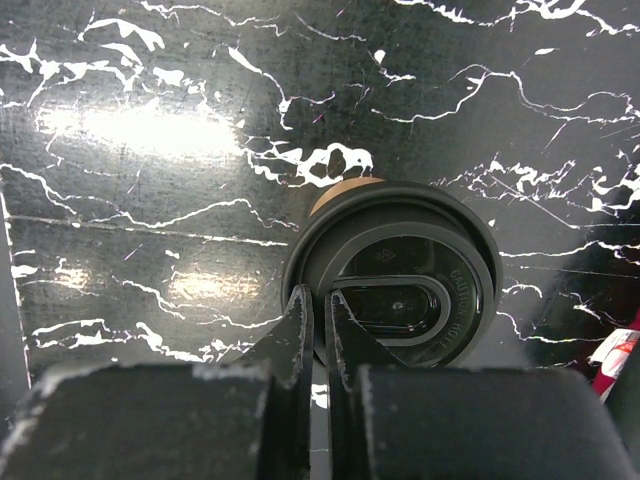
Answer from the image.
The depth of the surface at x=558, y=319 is 29 centimetres.
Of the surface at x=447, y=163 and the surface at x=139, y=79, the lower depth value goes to the surface at x=139, y=79.
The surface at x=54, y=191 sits 21 centimetres from the camera.
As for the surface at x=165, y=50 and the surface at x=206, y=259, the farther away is the surface at x=206, y=259.
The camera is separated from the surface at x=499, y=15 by 21 centimetres.
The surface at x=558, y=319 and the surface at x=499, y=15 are 21 centimetres apart.
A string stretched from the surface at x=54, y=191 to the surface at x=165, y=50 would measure 10 centimetres.
